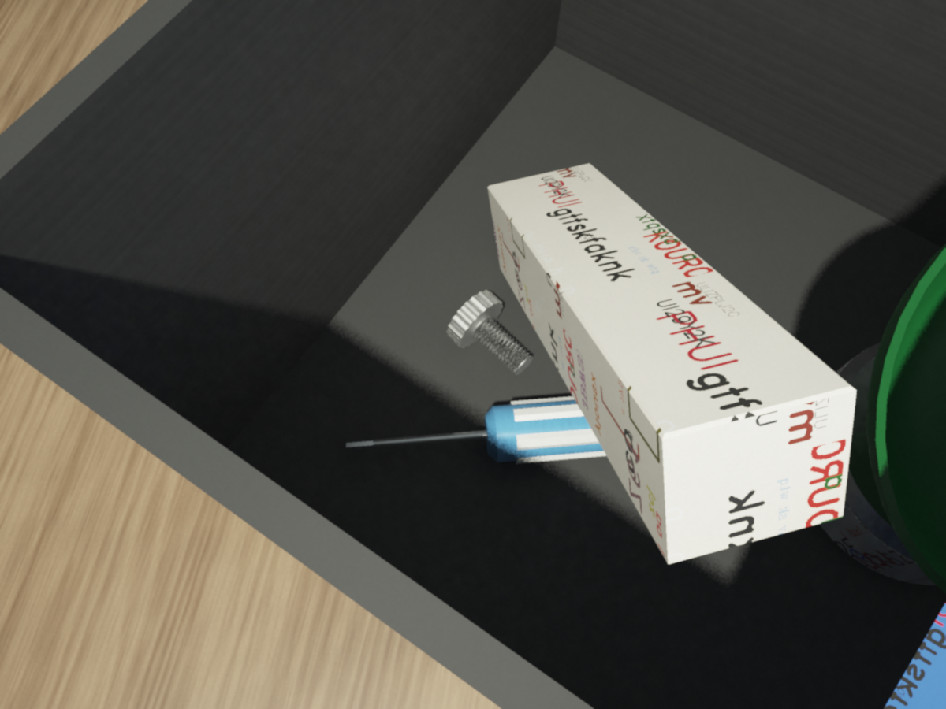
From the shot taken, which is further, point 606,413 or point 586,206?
point 586,206

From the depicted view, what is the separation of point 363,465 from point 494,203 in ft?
0.366

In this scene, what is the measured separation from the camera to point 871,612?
0.277 m

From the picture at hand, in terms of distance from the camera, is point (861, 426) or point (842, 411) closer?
point (842, 411)

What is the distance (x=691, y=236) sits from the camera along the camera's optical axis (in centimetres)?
33.4

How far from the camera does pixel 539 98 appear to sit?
36.0 centimetres

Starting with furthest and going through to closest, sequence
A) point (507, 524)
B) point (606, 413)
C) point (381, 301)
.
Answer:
point (381, 301) → point (507, 524) → point (606, 413)

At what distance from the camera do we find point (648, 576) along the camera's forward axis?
0.281 m

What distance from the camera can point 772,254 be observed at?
1.086ft

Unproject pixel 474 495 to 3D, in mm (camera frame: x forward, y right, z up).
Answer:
(291, 0, -53)

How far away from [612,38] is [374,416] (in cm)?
19.7

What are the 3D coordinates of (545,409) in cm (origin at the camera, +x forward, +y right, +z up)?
(28.2, 2.6, -2.0)

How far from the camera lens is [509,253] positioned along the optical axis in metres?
0.293

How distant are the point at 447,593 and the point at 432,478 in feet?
0.137

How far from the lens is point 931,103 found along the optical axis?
283 millimetres

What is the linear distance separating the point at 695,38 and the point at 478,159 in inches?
4.02

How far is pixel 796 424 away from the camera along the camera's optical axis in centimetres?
16.4

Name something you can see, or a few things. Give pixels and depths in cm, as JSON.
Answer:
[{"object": "box", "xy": [674, 368], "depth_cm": 17.9}, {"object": "bolt", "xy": [486, 331], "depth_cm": 29.9}]
